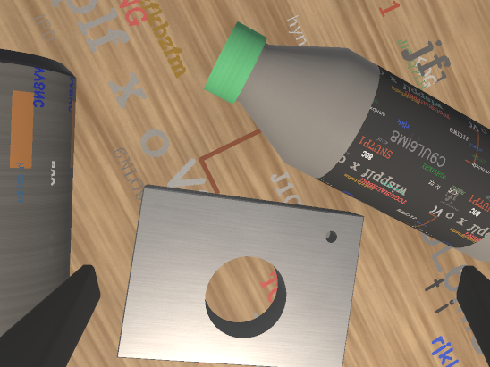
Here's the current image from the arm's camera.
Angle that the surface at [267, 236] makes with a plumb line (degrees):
90
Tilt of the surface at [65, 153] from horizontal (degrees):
78
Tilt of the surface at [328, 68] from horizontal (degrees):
36
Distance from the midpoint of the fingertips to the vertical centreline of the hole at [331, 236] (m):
0.037
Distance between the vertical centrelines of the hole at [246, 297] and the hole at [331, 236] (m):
0.044
